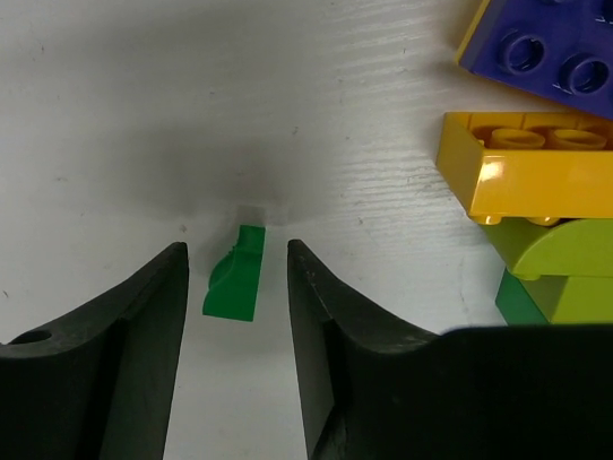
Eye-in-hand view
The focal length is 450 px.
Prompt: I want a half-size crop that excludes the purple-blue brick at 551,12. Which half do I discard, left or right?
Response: right

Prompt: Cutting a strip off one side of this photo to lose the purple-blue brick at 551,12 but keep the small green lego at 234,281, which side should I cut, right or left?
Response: right

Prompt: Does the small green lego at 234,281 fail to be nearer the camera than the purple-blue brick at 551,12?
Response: yes

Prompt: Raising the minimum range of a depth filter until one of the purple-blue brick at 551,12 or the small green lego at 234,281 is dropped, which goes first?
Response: the purple-blue brick

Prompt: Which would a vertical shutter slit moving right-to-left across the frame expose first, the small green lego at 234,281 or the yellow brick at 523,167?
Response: the yellow brick

